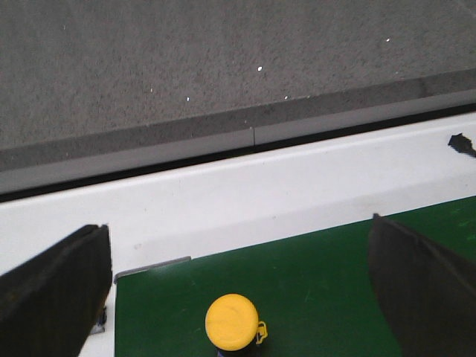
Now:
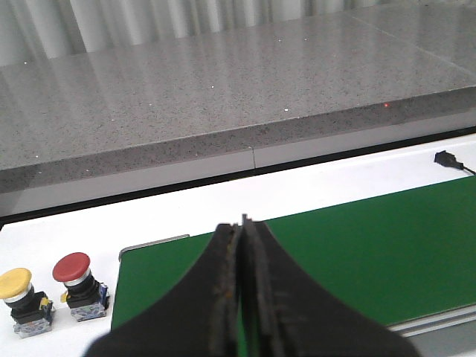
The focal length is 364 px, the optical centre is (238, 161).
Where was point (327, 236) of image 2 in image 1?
[341, 266]
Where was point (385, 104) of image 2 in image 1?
[407, 82]
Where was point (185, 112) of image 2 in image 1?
[176, 79]
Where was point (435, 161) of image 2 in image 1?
[449, 144]
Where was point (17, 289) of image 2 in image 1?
hidden
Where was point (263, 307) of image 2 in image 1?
on the gripper
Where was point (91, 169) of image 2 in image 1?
[71, 152]
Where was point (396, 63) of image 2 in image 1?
[421, 17]
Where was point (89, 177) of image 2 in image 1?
[70, 159]
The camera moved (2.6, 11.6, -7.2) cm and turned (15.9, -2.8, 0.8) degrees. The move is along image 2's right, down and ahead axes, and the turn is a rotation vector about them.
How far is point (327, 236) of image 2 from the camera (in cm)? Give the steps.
Match in image 1: (341, 266)
Lens distortion: small
Without the rotation = (341, 266) rotated by (-15.9, 2.8, -0.8) degrees = (378, 389)
Disparity in y = 389 - 236 = 153 px
Pixels from centre = 389 - 161 = 228 px
Depth = (focal length * move down - pixels from centre * move ahead) / disparity = (364 * 11.6 - 228 * (-7.2)) / 153 = (4222.4 - (-1641.6)) / 153 = 5864 / 153 = 38.3 cm
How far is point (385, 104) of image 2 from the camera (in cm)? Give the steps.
Match in image 1: (407, 82)
Lens distortion: small
Without the rotation = (407, 82) rotated by (-15.9, 2.8, -0.8) degrees = (425, 181)
Disparity in y = 181 - 104 = 77 px
Pixels from centre = 181 - 161 = 20 px
Depth = (focal length * move down - pixels from centre * move ahead) / disparity = (364 * 11.6 - 20 * (-7.2)) / 77 = (4222.4 - (-144)) / 77 = 4366.4 / 77 = 56.7 cm
